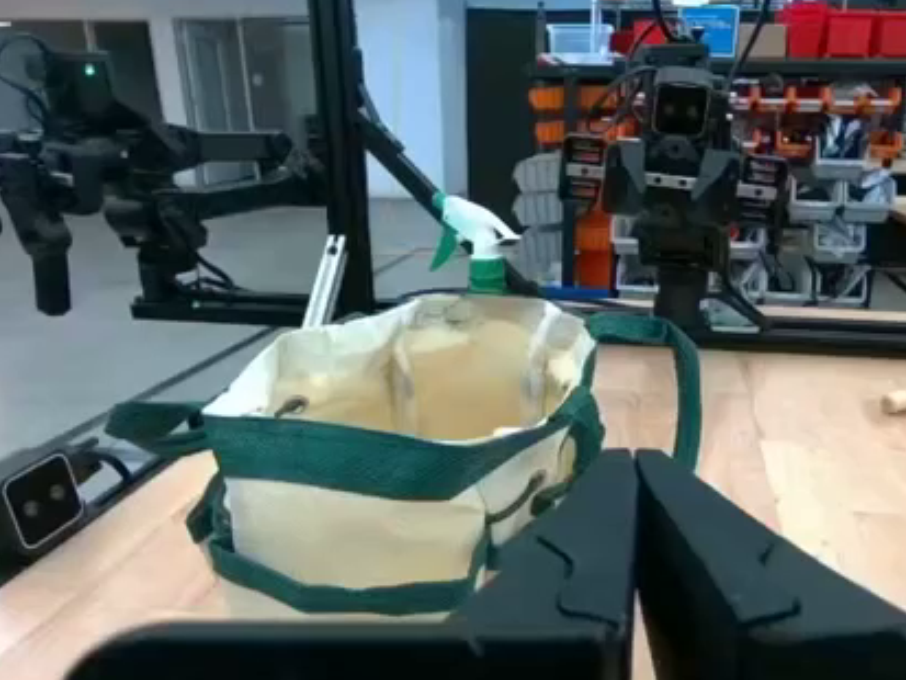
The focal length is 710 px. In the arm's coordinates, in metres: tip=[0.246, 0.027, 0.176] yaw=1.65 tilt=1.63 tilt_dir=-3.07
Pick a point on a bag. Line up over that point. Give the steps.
Bag: at (404, 461)
Going straight down, the gripper lands: below the image
Error right in the image ≈ -0.058 m
Error up in the image ≈ 0.100 m
Image right, in the arm's axes = (cos(yaw), sin(yaw)) = (cos(1.65), sin(1.65)) = (-0.079, 0.997)
Image up, in the arm's axes = (-sin(yaw), cos(yaw)) = (-0.997, -0.079)
Move = error right * image right + error up * image up = -0.058 * (-0.079, 0.997) + 0.100 * (-0.997, -0.079) = (-0.095, -0.066) m
Target = tip + move = (0.246, 0.027) + (-0.095, -0.066) = (0.151, -0.039) m
Distance to move = sqrt((-0.095)^2 + (-0.066)^2) = 0.116 m
Lined up to begin with (within 0.02 m)? 0.116 >= 0.02, so no
